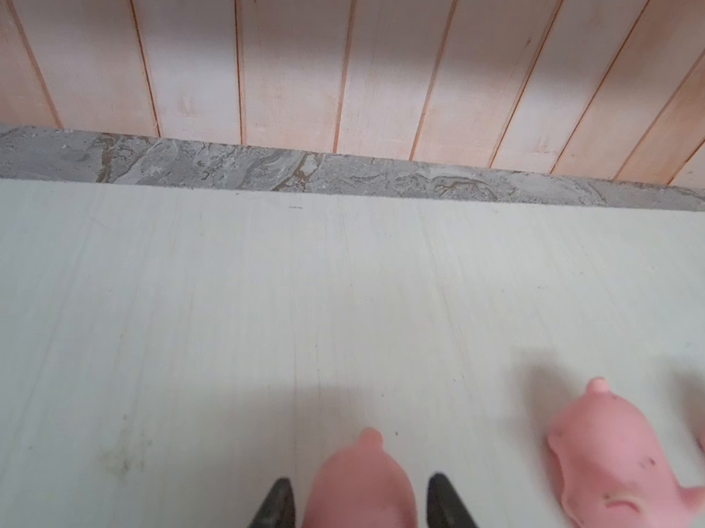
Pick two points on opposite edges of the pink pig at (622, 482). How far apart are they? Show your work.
True size ~ 3.2 cm
Opposite edges: (577, 525), (660, 447)
Size in pixels = sqrt((660 - 577)**2 + (525 - 447)**2) = 114 px
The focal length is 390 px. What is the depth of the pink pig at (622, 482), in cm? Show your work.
Distance from the camera = focal length * true size / size in pixels = 390 * 3.2 / 114 = 10.9 cm
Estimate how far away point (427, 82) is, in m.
0.297
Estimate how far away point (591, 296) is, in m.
0.177
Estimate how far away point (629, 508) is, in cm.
10.3
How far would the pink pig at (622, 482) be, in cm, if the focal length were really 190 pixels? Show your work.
Distance from the camera = focal length * true size / size in pixels = 190 * 3.2 / 114 = 5.3 cm
